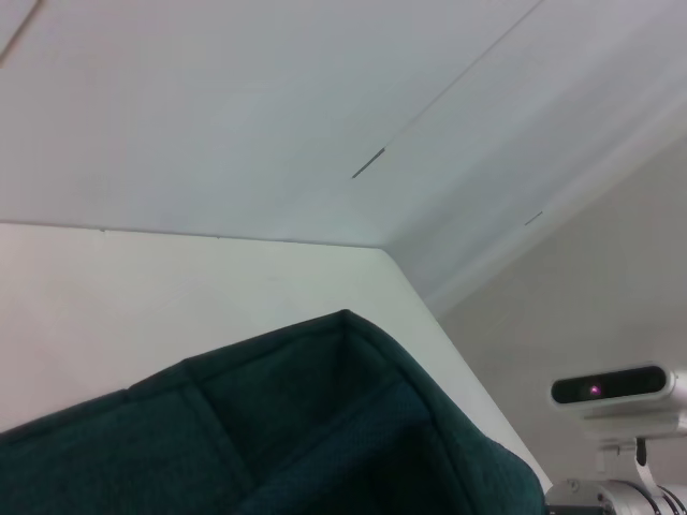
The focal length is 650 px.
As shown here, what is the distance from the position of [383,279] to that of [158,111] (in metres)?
0.480

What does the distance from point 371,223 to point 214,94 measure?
0.385m

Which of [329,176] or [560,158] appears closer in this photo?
[329,176]

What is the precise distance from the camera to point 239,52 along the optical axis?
0.389m

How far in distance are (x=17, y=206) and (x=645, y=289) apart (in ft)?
4.193

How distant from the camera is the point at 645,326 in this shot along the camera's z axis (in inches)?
53.87

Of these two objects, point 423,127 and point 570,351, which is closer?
point 423,127

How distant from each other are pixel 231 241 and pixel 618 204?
40.97 inches

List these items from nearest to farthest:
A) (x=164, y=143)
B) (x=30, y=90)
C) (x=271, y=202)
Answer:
(x=30, y=90)
(x=164, y=143)
(x=271, y=202)

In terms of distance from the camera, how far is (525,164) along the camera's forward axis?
2.947ft

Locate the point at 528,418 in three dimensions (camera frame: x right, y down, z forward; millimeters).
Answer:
(425, 351, 1456)

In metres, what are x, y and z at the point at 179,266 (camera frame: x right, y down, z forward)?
(-0.122, 0.005, 0.512)

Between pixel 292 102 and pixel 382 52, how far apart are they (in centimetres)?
7.4

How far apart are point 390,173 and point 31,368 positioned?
1.354ft

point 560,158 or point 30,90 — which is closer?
point 30,90

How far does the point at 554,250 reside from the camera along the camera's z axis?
4.682 feet

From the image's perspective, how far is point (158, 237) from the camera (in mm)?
516

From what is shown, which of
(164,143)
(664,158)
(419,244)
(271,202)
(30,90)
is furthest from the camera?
(664,158)

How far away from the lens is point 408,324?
793 mm

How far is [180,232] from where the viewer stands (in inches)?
21.17

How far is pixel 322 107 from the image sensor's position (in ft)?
1.606

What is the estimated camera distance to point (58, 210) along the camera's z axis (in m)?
0.425

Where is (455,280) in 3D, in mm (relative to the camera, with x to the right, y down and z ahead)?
(240, 41, 1317)
